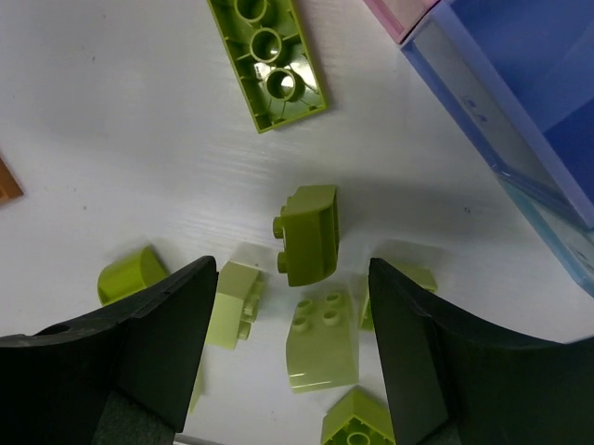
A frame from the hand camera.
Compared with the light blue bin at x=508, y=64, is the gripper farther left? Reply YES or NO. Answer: YES.
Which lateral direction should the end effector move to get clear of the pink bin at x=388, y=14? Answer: Left.
